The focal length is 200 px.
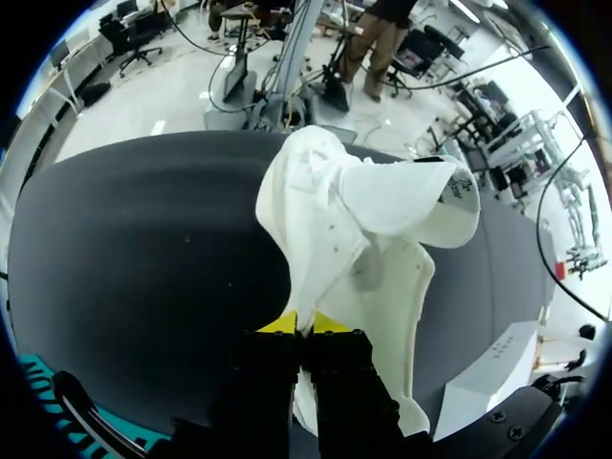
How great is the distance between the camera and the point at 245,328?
0.172m

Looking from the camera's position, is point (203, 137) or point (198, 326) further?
point (203, 137)

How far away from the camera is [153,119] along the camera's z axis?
1.002 m

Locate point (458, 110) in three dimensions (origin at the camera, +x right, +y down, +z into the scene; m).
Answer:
(2.002, -1.639, 1.704)

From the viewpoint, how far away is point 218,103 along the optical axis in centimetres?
73.6

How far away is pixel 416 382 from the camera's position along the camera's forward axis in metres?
0.197

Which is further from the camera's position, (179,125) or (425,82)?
(425,82)

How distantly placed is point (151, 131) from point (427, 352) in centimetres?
173.7

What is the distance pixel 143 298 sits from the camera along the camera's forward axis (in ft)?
0.495

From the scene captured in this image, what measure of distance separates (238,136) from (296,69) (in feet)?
2.378

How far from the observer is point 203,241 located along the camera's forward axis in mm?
186

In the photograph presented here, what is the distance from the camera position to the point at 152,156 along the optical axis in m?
0.193

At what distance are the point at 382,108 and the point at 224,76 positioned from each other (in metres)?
1.485

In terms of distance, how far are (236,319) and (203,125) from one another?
1365mm

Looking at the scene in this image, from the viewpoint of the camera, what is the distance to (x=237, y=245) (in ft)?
0.638

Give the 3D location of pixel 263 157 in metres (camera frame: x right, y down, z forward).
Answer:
(-0.053, -0.095, 0.232)

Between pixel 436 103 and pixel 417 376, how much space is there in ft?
11.887

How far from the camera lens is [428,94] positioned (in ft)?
7.460

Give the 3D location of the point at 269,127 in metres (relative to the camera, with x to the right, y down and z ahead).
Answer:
(-0.207, -0.594, 0.995)

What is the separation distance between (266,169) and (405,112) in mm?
2287

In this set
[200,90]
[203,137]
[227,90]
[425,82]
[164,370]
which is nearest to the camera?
[164,370]

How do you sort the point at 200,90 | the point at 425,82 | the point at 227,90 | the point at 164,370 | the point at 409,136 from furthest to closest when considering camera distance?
the point at 425,82
the point at 409,136
the point at 200,90
the point at 227,90
the point at 164,370

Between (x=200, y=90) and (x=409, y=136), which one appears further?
(x=409, y=136)
